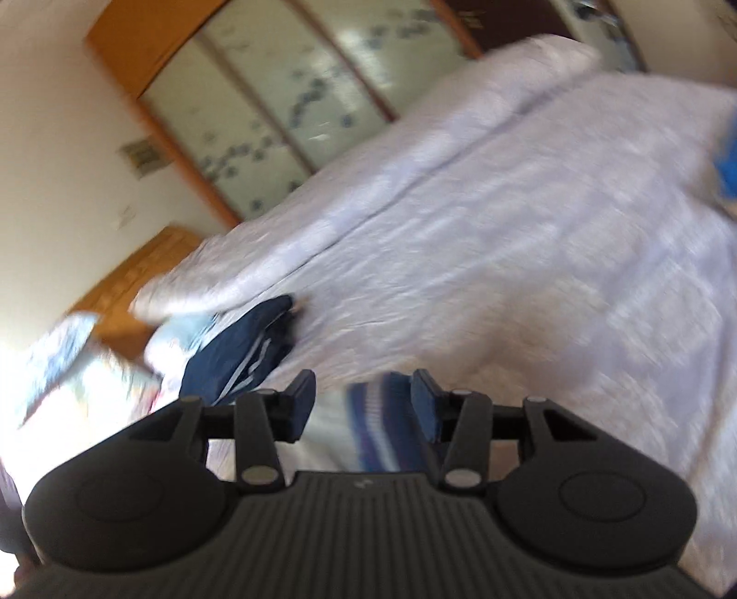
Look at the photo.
Determine whether the spot at pixel (552, 66) is positioned farther from the camera than the spot at pixel (202, 61). Answer in JSON. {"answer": false}
Which one is closer to the lens, the spot at pixel (529, 364) or the spot at pixel (315, 17), in this image? Answer in JSON. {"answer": "spot at pixel (529, 364)"}
What distance is there between the spot at pixel (347, 341) and the spot at pixel (370, 571)? [cm] Roughly is fine. Answer in JSON. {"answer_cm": 50}
